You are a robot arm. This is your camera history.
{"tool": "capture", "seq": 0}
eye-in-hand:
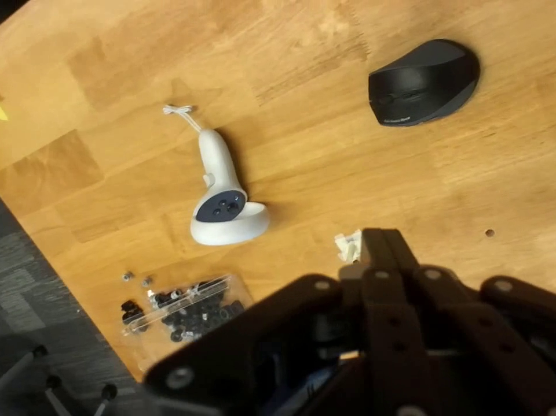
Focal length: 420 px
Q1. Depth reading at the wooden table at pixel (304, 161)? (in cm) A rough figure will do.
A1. ~50 centimetres

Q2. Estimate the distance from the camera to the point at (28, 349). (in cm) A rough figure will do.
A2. ~254 centimetres

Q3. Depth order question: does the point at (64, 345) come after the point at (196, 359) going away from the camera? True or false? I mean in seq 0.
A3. true

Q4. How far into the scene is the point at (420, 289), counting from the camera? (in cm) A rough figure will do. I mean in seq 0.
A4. ~12 centimetres

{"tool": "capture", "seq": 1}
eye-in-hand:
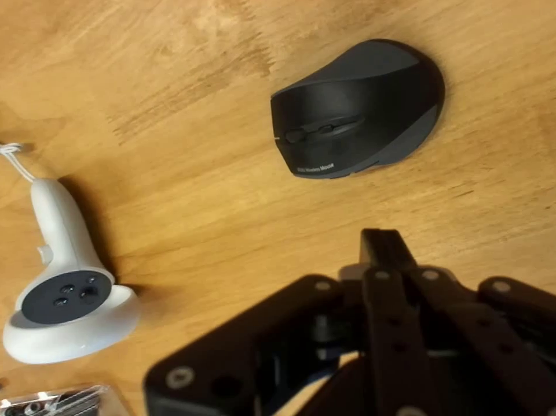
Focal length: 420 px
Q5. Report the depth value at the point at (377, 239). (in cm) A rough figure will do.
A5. ~15 centimetres

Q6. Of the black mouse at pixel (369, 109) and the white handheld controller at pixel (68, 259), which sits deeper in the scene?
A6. the white handheld controller

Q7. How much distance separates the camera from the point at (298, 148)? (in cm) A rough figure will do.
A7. ~26 centimetres

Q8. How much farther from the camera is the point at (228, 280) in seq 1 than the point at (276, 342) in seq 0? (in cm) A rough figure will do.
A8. 24 centimetres

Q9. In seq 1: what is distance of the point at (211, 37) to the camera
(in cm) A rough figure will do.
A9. ~27 centimetres

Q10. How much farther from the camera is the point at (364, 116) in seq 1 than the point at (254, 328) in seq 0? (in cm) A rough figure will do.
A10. 13 centimetres

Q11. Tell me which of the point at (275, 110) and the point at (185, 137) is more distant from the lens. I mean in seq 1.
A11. the point at (185, 137)

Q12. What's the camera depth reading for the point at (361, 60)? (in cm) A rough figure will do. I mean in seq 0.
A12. ~42 centimetres

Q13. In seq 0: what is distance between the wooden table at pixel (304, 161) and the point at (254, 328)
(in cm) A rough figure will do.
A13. ~41 centimetres

